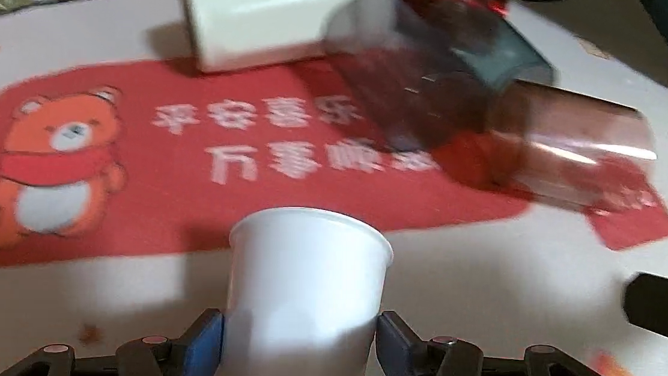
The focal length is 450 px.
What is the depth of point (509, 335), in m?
0.192
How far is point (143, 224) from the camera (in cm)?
21.5
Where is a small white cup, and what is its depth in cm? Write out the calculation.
Pixel: (306, 268)
Endpoints: (228, 299), (374, 321)
Size in pixels = √((374 - 228)² + (321 - 299)²) = 148 px
Real size ≈ 4.6 cm
Distance from the camera = focal length · real size / size in pixels = 450 · 4.6 / 148 = 14.0 cm
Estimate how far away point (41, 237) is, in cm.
20.3
